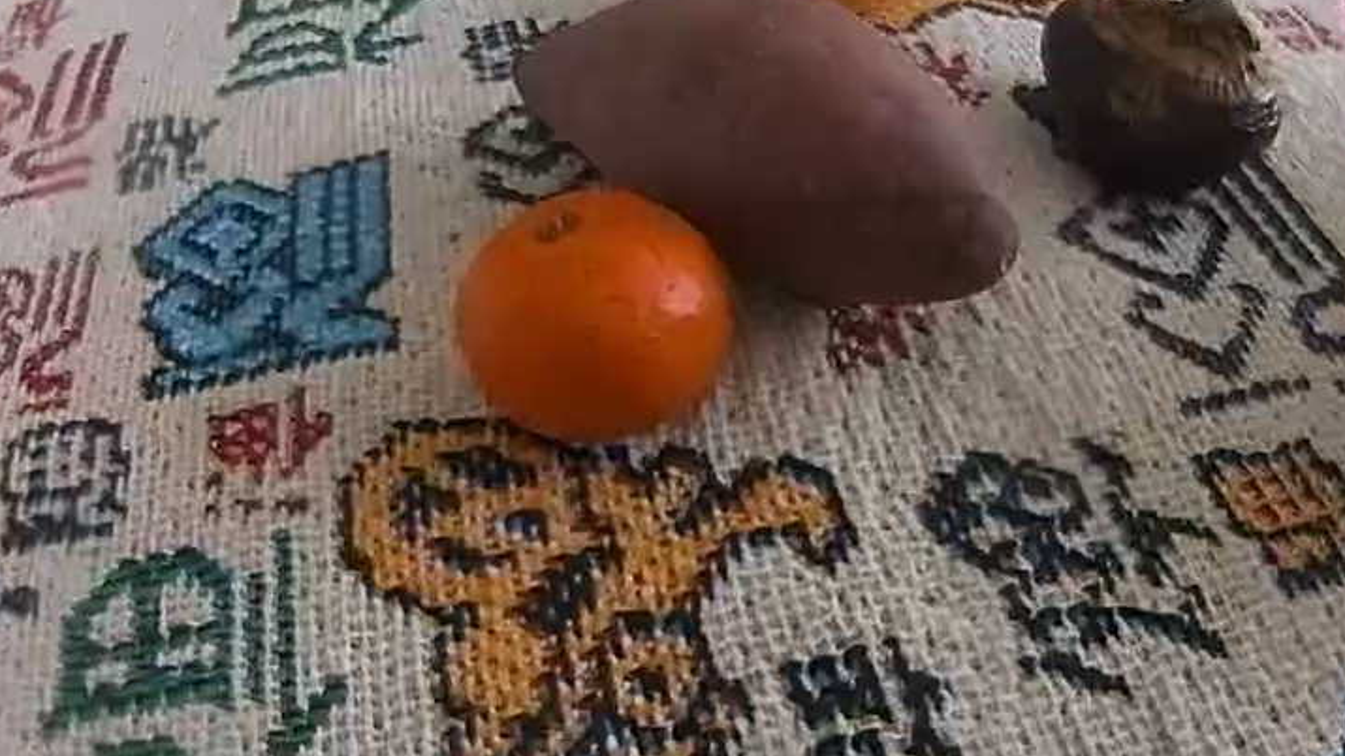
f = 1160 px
what is distance of the wrinkled dark fruit at [1159, 96] to the camera
Round it.

about 16cm

gripper aperture needed for the small orange at [595, 316]? Round it.

about 3cm

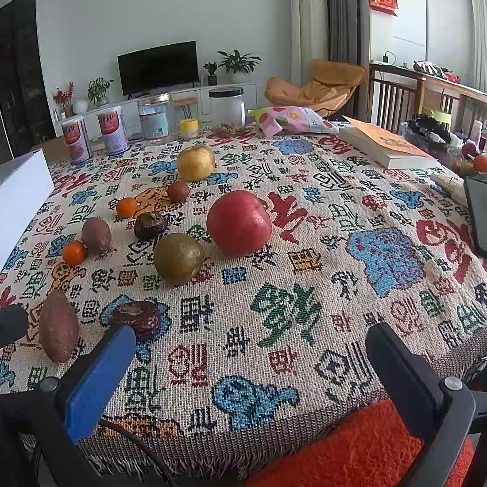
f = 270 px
what is distance of the book to the camera
Round it.

about 45cm

gripper aperture needed for the red pomegranate? Round it.

about 6cm

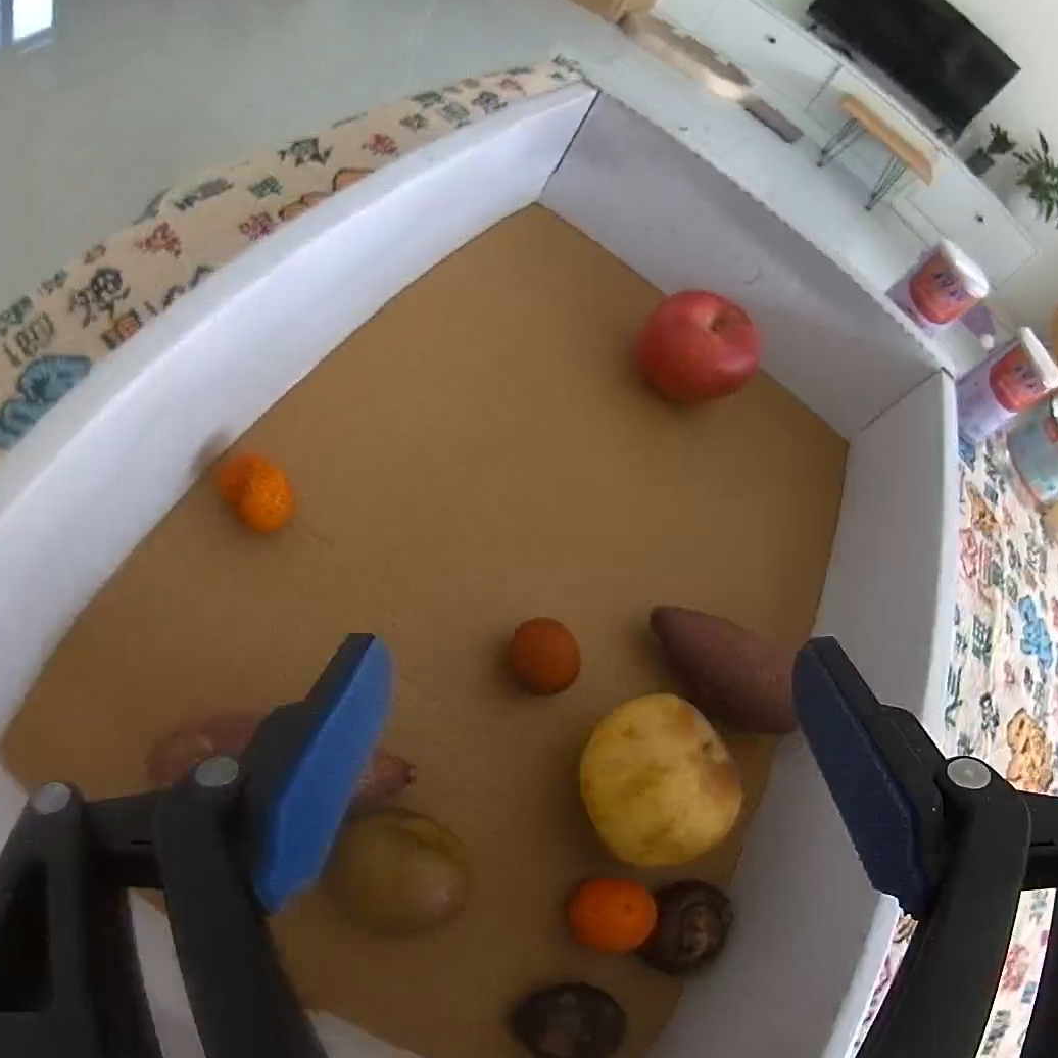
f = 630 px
what is distance of the yellow fruit at [661, 788] to the camera
Round it.

about 20cm

gripper aperture needed for the red apple? Round it.

about 7cm

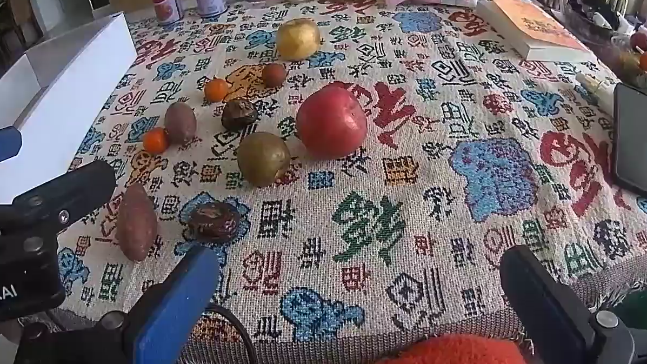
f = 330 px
what is distance of the dark wrinkled fruit at [212, 222] to the camera
Round it.

about 25cm

gripper aperture needed for the green-brown round fruit at [264, 153]? Round it.

about 5cm

